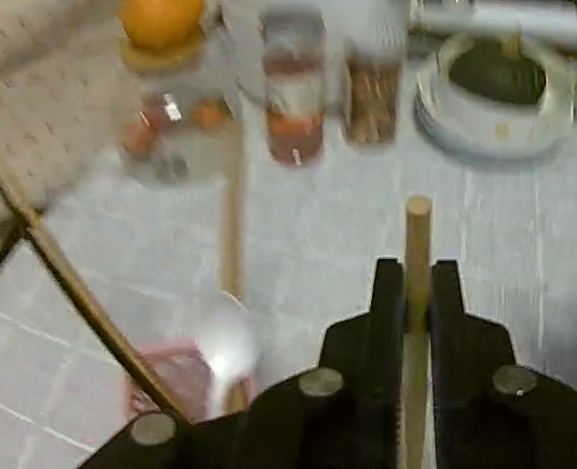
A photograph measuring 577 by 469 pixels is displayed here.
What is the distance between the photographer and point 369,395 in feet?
0.277

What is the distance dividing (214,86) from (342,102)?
142mm

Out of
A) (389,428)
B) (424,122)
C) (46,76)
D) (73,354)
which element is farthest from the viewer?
(46,76)

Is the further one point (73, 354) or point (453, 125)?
point (453, 125)

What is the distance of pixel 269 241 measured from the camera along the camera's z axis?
0.475 meters

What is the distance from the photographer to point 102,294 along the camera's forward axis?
44.1 centimetres

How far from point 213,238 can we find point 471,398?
1.347ft

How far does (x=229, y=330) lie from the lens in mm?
269

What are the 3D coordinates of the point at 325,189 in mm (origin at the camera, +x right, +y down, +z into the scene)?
(35, -43, 515)

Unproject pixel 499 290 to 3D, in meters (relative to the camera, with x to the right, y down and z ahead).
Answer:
(0.172, 0.050, 0.423)

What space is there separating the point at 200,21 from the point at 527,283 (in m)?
0.366

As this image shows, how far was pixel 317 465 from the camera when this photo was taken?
0.075 m

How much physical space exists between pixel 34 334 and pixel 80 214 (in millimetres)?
137

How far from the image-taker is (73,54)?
0.643m

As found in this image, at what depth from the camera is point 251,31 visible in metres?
0.528

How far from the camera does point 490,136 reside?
0.484m

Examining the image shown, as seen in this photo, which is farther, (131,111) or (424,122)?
(424,122)

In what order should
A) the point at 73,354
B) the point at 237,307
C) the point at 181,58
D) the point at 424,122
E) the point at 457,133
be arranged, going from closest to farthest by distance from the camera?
the point at 237,307, the point at 73,354, the point at 181,58, the point at 457,133, the point at 424,122

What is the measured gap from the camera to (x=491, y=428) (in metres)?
0.076

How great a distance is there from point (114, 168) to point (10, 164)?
20.5cm

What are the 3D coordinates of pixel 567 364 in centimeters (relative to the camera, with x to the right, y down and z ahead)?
(20.7, 10.8, 36.8)

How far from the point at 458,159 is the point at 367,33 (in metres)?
0.161

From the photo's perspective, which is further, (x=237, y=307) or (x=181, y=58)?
(x=181, y=58)
